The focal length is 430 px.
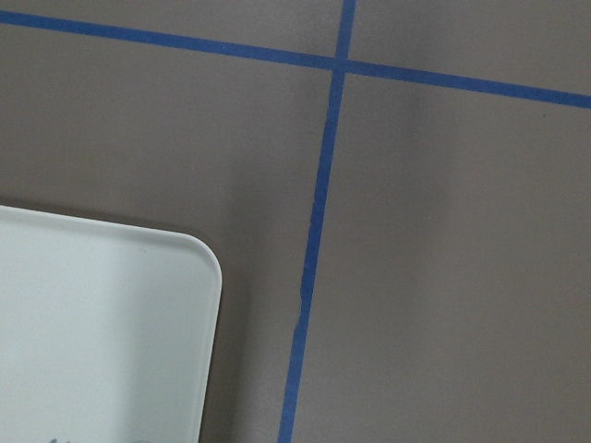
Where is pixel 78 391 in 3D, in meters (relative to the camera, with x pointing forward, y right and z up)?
(0.327, -0.167, -0.132)

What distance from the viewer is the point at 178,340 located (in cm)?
32.8

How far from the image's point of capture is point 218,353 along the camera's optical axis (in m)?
0.331

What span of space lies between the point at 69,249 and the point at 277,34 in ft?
0.774

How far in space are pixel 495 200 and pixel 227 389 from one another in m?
0.256

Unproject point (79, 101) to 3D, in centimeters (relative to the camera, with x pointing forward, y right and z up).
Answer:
(34.0, -17.3, 9.5)

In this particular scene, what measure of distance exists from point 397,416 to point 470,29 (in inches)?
12.28

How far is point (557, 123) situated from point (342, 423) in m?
0.291

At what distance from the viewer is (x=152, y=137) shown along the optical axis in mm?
339

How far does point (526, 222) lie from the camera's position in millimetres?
335

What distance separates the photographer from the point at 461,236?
0.335 metres

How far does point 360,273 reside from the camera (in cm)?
33.4

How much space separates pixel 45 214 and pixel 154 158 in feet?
0.308

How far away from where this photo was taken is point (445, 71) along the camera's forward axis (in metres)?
0.340

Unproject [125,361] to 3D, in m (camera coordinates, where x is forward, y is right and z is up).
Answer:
(0.327, -0.131, -0.109)

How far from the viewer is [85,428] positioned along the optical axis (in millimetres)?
326

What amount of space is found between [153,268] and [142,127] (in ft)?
0.367

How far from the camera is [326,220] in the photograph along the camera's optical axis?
336 millimetres
